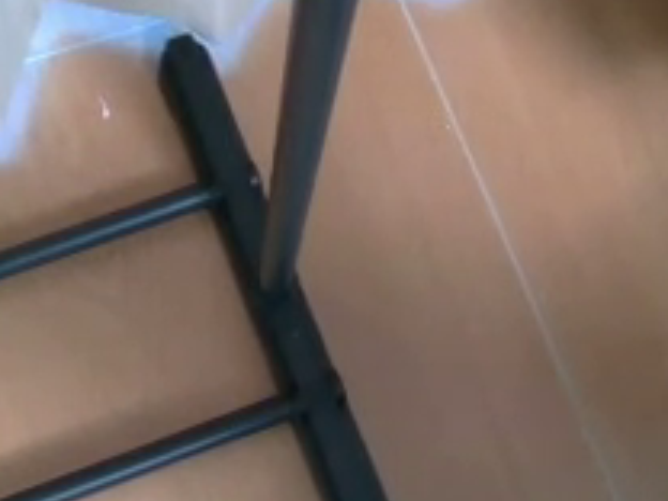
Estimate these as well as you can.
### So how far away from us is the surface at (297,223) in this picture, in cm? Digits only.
58.7

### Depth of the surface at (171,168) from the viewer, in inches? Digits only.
31.1

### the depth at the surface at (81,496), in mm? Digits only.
698

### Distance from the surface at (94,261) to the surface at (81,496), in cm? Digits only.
17.1

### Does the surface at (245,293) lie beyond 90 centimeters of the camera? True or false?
False

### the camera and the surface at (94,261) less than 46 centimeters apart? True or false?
False

